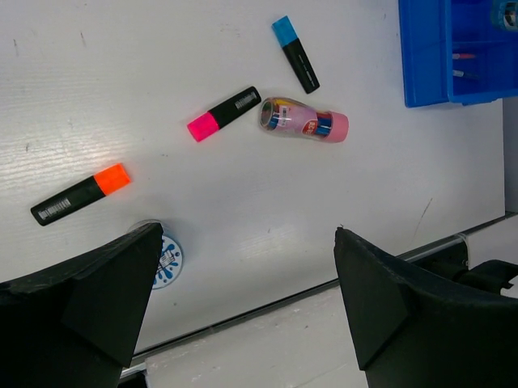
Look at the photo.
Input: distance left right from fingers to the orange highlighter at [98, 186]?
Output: 6.9 in left
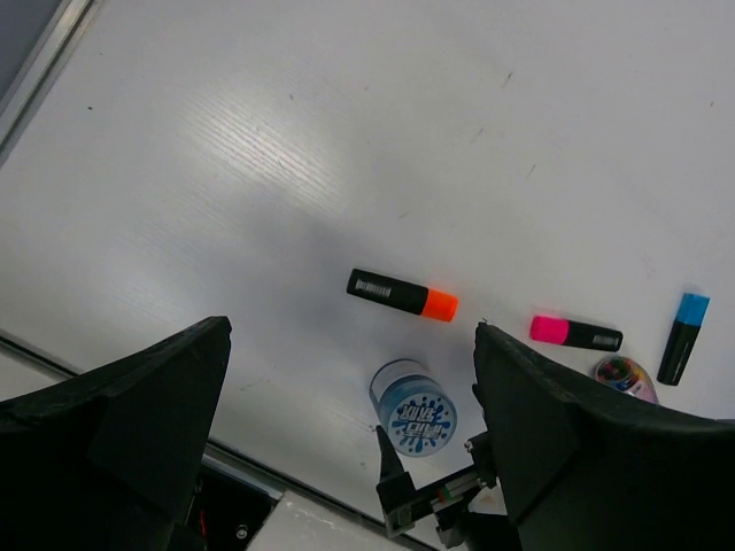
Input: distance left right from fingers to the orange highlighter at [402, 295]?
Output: 1.4 in right
